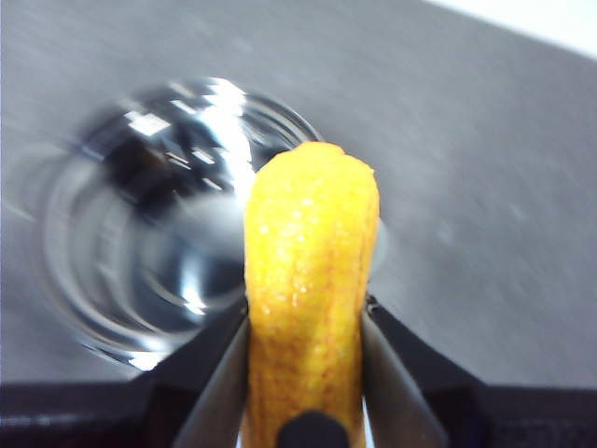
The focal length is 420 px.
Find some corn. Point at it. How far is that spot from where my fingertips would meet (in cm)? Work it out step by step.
Where the fingertips would meet: at (305, 303), depth ≈ 13.4 cm
Corn: at (312, 214), depth ≈ 10.0 cm
Ahead = object depth - fingertip depth = 10.0 - 13.4 = -3.4 cm
Right of the fingertips ≈ 0.2 cm
Down from the fingertips ≈ -2.8 cm
Total distance = √(ahead² + right² + down²) = √((-3.4)² + 0.2² + (-2.8)²) = 4.4 cm
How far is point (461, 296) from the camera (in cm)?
43.9
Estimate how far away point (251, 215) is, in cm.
10.9
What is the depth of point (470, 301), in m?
0.437
